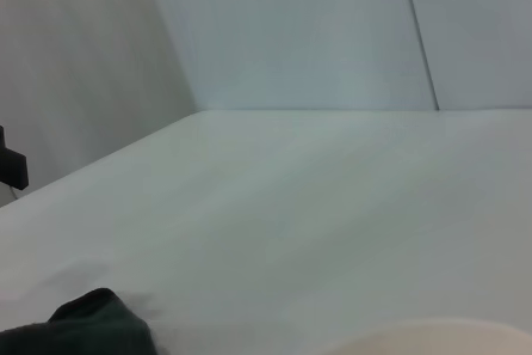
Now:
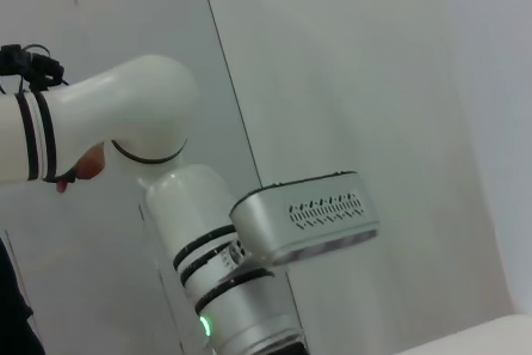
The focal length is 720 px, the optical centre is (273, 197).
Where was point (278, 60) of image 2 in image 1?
out of view
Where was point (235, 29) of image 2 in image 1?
out of view
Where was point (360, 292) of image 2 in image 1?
[66, 142]
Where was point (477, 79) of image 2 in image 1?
out of view
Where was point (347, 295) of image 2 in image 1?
[54, 149]
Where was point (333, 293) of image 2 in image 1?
[39, 150]
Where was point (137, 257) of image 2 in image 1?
out of view
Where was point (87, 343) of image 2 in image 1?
out of view
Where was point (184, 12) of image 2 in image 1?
out of view
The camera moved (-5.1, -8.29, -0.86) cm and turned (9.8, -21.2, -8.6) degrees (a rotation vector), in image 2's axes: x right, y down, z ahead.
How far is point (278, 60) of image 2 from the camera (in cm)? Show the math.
Match in image 1: out of view, so can't triangulate
Depth by eye ≈ 179.9 cm
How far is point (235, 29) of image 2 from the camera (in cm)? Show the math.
Match in image 1: out of view, so can't triangulate
Depth by eye ≈ 200.2 cm
